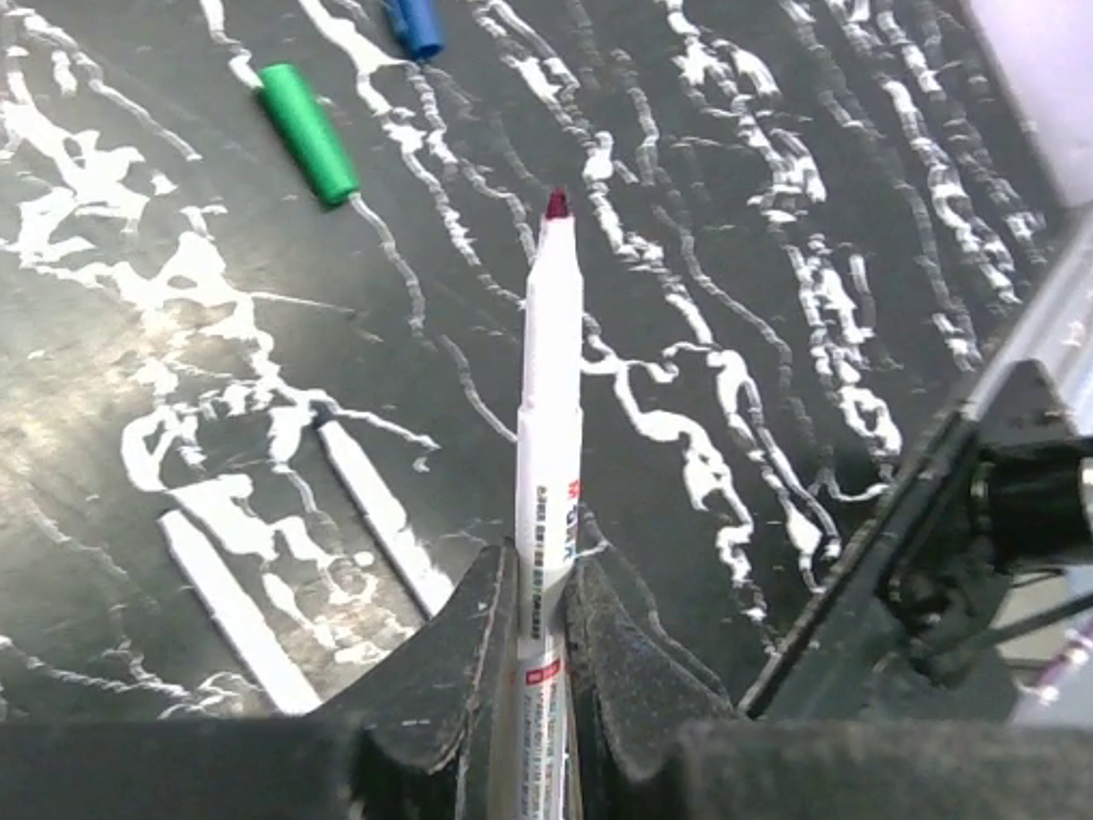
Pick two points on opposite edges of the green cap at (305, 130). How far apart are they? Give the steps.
Actual size: about 4.4 cm
Opposite edges: (268, 68), (346, 198)
Apparent size = sqrt((346 - 268)^2 + (198 - 68)^2) = 152 px
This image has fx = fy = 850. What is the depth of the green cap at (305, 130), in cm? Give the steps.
Depth = focal length * actual size / apparent size = 850 * 4.4 / 152 = 24.6 cm
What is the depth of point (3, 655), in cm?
20.2
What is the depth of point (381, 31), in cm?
28.3
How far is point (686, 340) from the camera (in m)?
0.34
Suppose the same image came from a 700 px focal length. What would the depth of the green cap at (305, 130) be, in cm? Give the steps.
Depth = focal length * actual size / apparent size = 700 * 4.4 / 152 = 20.3 cm
